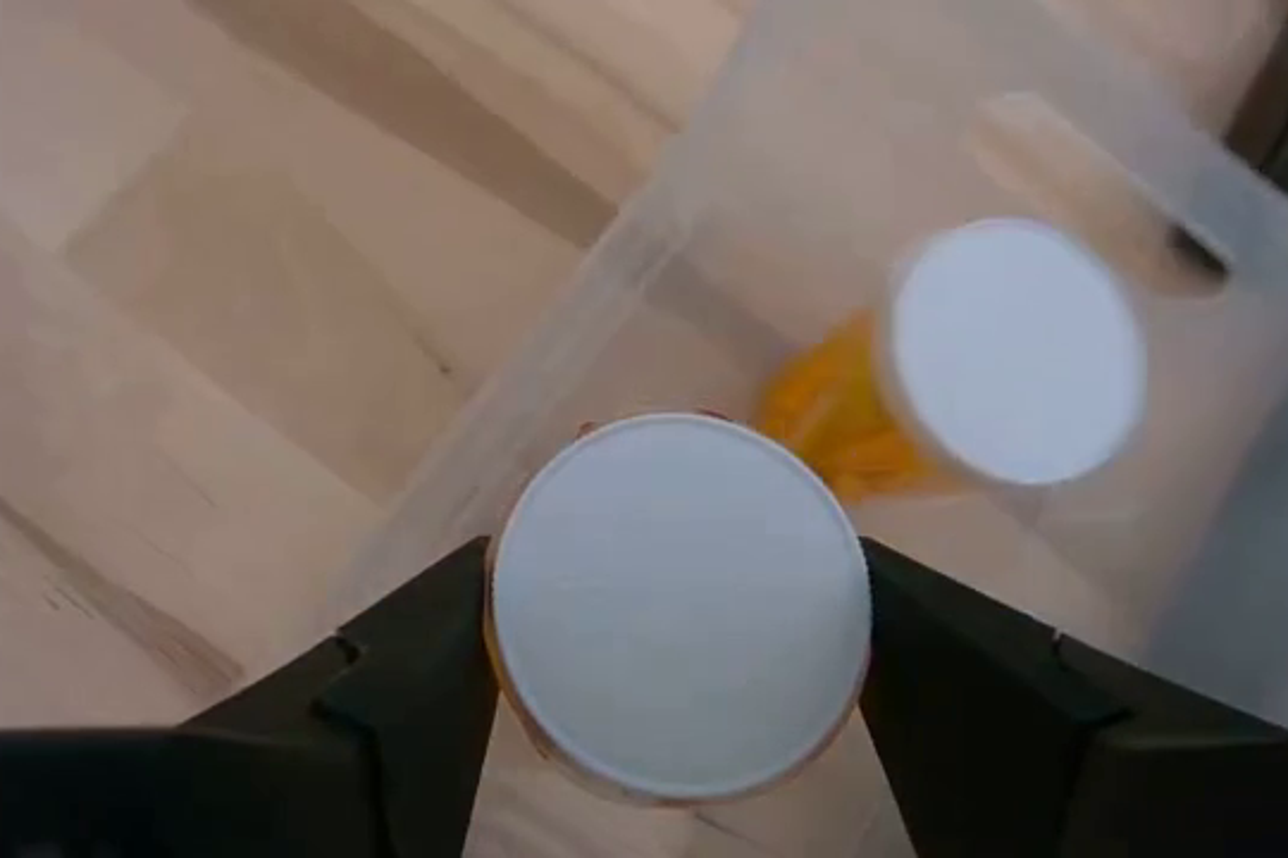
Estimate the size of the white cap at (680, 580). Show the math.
Physical size ≈ 4.5 cm
Edge pixels: (680, 415), (680, 799)
Size in the image = 799 - 415 = 384 px
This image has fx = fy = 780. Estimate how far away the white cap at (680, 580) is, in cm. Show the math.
Depth = focal length * physical size / size in the image = 780 * 4.5 / 384 = 9.1 cm
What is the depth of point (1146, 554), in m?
0.199
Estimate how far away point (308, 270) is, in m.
0.179
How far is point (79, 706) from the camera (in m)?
0.160
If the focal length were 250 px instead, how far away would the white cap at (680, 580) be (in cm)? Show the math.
Depth = focal length * physical size / size in the image = 250 * 4.5 / 384 = 2.9 cm
